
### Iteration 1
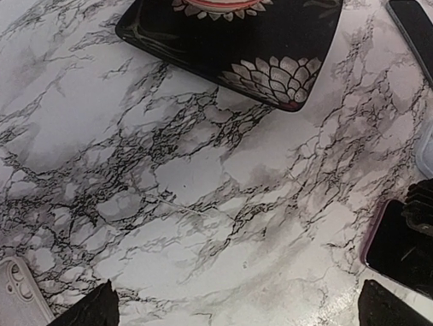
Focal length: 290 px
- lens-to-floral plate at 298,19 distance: 272 mm

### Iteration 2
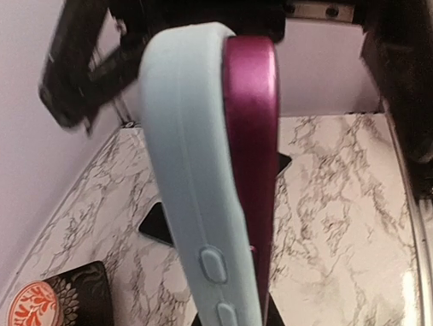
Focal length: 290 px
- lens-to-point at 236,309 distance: 51 mm
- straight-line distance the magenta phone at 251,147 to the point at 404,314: 365 mm
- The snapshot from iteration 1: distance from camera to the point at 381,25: 293 mm
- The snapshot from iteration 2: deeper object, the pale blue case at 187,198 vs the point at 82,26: The point at 82,26
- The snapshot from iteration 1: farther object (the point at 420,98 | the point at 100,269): The point at 420,98
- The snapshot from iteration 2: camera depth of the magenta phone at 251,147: 42 mm
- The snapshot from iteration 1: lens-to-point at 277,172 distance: 246 mm
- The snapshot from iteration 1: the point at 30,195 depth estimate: 229 mm
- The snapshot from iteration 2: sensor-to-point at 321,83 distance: 621 mm
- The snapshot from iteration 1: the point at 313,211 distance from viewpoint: 240 mm
